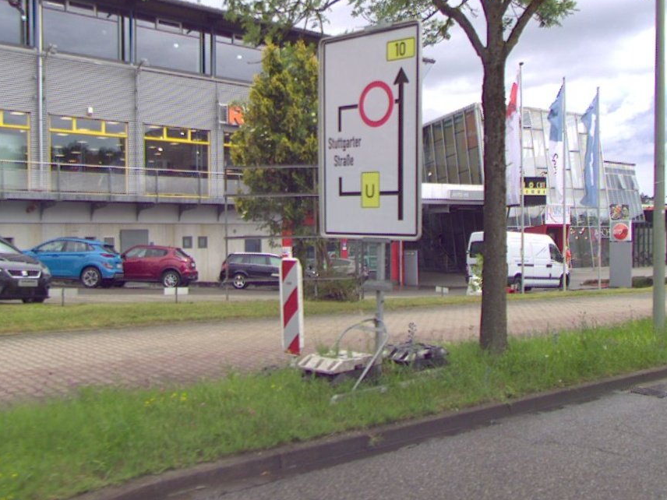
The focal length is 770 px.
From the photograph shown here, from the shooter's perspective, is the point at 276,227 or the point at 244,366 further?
the point at 276,227

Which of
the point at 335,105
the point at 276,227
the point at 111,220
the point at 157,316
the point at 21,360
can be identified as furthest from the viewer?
the point at 111,220

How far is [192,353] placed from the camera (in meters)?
9.50

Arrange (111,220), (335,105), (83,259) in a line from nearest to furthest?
(335,105)
(83,259)
(111,220)

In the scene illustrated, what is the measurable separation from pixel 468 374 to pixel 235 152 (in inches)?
415

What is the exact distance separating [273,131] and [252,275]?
14592 millimetres

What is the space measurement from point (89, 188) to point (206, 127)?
7217mm

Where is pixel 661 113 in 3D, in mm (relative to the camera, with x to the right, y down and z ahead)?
(5138, -2076, 12759)

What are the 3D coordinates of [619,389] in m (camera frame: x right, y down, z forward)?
(3.22, 1.53, 9.14)

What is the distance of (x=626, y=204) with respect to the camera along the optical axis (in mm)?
63720

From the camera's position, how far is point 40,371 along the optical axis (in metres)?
7.91

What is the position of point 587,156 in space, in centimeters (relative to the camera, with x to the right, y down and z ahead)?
(842, -301, 2679)

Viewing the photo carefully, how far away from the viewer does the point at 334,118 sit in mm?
8064

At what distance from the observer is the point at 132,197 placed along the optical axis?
2890cm

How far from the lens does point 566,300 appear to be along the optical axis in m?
20.4

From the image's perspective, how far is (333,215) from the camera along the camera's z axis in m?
8.13

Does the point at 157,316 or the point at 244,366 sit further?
the point at 157,316

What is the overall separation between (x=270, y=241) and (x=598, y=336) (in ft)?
27.7

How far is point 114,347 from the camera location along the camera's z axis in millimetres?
9840

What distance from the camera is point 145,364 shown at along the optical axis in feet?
28.4

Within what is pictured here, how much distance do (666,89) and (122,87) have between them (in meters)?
22.4

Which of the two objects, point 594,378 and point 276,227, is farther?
point 276,227

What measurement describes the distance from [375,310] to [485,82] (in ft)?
24.6
